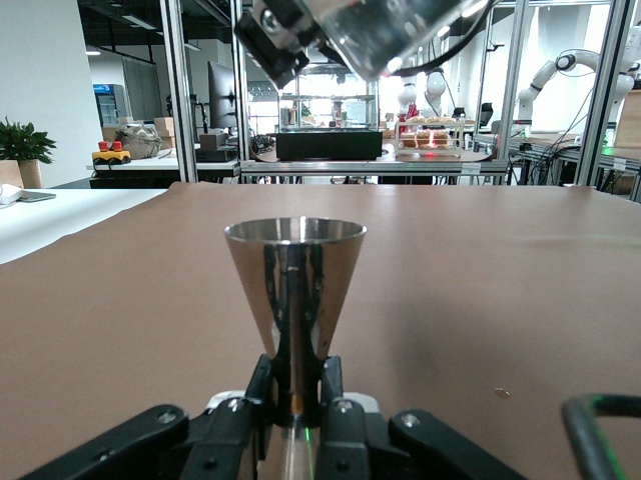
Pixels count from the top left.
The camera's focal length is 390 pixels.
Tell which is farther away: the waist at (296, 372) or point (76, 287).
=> Point (76, 287).
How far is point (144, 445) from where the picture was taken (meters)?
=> ~0.102 meters.
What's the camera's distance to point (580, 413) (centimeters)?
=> ~27.5 centimeters.
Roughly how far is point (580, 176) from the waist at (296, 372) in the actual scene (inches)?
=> ~49.4 inches.
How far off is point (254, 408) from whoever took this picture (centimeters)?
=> ~12.5 centimeters.
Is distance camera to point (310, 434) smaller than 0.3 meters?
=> Yep.
